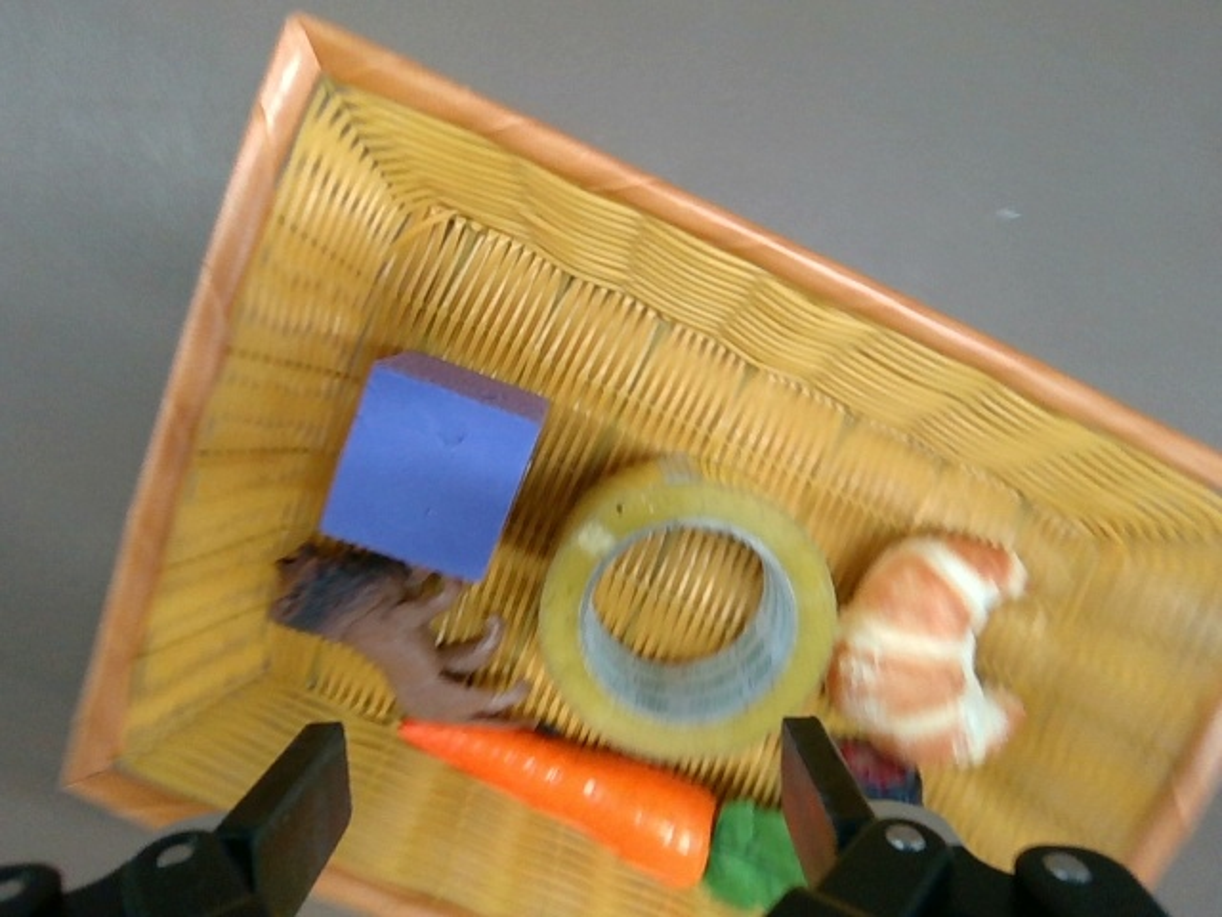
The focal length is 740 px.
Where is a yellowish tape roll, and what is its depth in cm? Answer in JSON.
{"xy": [669, 711], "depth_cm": 29.5}
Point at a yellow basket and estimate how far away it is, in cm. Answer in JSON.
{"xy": [401, 214], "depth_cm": 28.2}
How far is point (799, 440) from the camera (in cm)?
31.3
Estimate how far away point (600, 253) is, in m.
0.27
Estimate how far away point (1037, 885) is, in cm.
9.2
